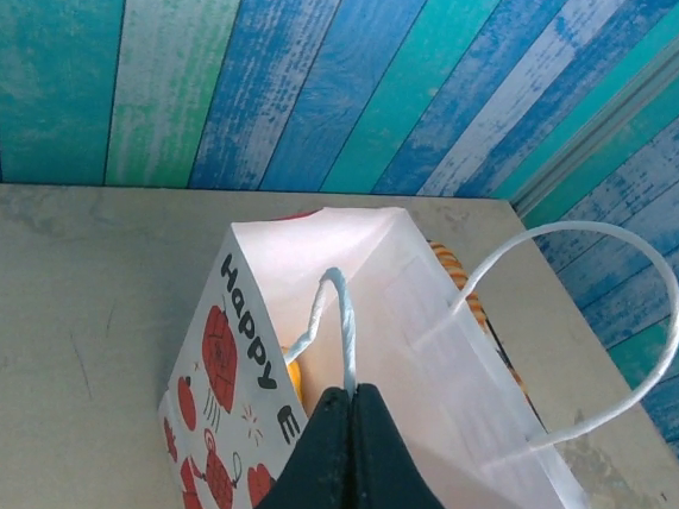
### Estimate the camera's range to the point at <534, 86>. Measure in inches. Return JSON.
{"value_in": 26}

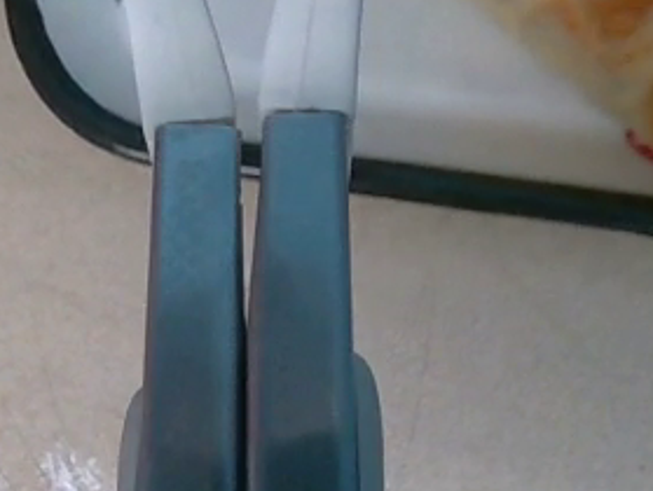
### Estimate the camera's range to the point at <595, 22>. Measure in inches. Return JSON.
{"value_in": 7}

